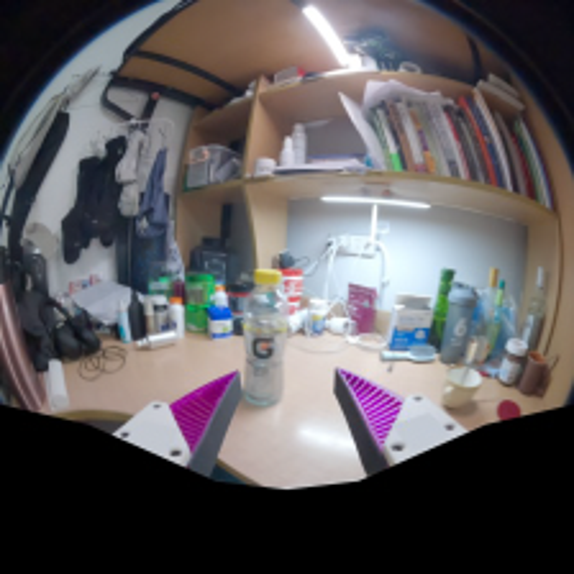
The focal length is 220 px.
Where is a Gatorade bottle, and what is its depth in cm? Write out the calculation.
Position in the image: (265, 321)
Edge pixels: (244, 338), (285, 338)
Size in the image = 285 - 244 = 41 px
Actual size ≈ 6.4 cm
Depth = focal length · actual size / size in the image = 220 · 6.4 / 41 = 34.3 cm
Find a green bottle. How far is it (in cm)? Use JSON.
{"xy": [442, 306], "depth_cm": 55.7}
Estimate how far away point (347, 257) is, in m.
0.88
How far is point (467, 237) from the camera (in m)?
0.64
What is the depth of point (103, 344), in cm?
44.7
